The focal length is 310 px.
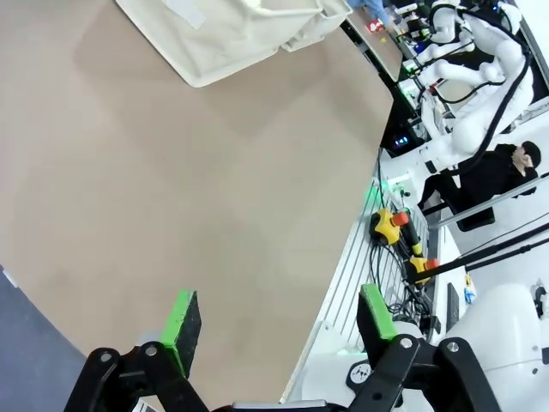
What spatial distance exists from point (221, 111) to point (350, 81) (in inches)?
21.16

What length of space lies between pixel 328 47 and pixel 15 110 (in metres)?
0.805

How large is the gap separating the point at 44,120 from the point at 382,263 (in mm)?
844

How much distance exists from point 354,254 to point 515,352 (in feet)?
1.662

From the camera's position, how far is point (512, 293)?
32.7 cm

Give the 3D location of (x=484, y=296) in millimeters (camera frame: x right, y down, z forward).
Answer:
(300, 122, 361)

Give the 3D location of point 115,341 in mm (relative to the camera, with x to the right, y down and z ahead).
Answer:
(-131, 108, 219)

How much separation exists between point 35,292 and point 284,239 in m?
0.291

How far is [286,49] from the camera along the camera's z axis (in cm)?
60.6

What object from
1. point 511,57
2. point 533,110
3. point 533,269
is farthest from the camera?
point 533,110

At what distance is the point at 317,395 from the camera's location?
18.14 inches

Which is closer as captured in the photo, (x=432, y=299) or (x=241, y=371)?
(x=241, y=371)

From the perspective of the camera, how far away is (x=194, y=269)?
29.6 centimetres

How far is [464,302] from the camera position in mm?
1167

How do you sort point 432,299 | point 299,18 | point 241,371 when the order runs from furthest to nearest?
1. point 432,299
2. point 299,18
3. point 241,371

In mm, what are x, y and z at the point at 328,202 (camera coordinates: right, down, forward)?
(87, -14, 496)

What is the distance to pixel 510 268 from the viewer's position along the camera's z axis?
2147 millimetres

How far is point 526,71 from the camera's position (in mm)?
642

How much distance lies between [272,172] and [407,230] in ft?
2.309

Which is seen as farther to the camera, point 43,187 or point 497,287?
point 497,287

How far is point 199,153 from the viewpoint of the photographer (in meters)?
0.352

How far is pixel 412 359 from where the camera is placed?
0.276ft

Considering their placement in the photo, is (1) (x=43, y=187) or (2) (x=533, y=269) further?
(2) (x=533, y=269)
